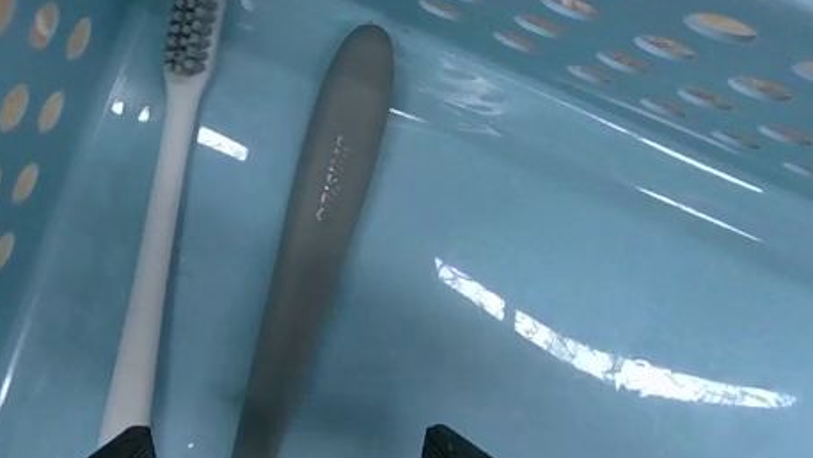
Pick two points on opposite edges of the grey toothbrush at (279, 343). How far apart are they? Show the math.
True size ~ 1.3 cm
Edge pixels: (258, 338), (316, 353)
Size in pixels = sqrt((316 - 258)**2 + (353 - 338)**2) = 60 px
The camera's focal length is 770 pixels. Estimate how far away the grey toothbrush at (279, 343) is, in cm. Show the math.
Distance from the camera = focal length * true size / size in pixels = 770 * 1.3 / 60 = 16.7 cm
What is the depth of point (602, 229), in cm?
16.3
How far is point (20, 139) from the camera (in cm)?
13.4
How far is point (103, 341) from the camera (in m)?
0.172
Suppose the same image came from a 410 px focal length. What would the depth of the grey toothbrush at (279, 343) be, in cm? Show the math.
Distance from the camera = focal length * true size / size in pixels = 410 * 1.3 / 60 = 8.9 cm
